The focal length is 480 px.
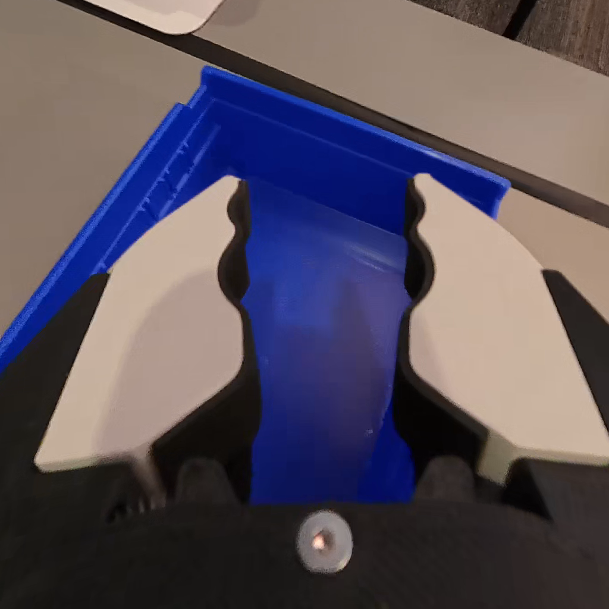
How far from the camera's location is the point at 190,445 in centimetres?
7.3

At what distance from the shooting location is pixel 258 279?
0.36 metres

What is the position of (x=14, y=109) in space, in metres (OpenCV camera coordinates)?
(-0.244, -0.168, 0.393)

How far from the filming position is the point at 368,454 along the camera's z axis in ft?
1.10

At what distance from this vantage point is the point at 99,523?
6.3cm

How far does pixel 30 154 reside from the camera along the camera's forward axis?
1.259 feet

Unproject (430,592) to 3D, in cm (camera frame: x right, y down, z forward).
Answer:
(1.3, 2.7, 5.3)

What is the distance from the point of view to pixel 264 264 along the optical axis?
1.200 ft

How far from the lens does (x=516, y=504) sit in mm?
69

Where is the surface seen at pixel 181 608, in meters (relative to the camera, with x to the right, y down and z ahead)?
(-0.011, 0.027, 0.053)

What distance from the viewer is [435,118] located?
0.41 m

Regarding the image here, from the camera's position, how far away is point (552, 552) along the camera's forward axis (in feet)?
0.18
